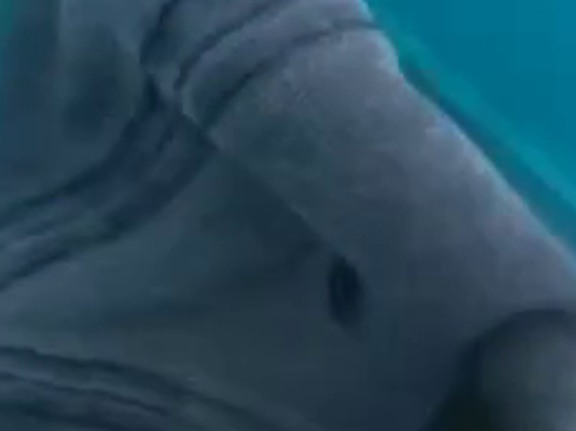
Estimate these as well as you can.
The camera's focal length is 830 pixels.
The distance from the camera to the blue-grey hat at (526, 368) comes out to 8.6 centimetres.
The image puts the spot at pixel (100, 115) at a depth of 11.4 centimetres.
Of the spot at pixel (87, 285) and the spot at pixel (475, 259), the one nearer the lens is the spot at pixel (475, 259).
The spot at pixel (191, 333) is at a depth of 11.2 centimetres.
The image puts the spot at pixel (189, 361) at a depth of 11.2 centimetres.
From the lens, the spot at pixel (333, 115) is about 9.6 centimetres away.
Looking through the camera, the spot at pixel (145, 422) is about 11.2 centimetres away.
